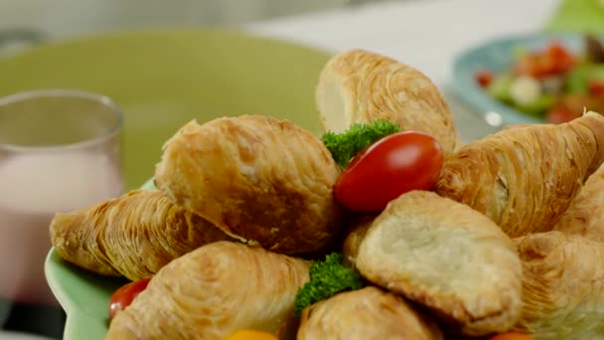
Relative to the camera, the red cherry tomato near 389,171 sits at a depth of 51.6 centimeters.
Along the camera's viewing axis, the golden brown pastry near 254,181 is 51.1 centimeters out.
The golden brown pastry near 254,181 and the blue bowl near 499,64 sit about 71.7 centimeters from each other.
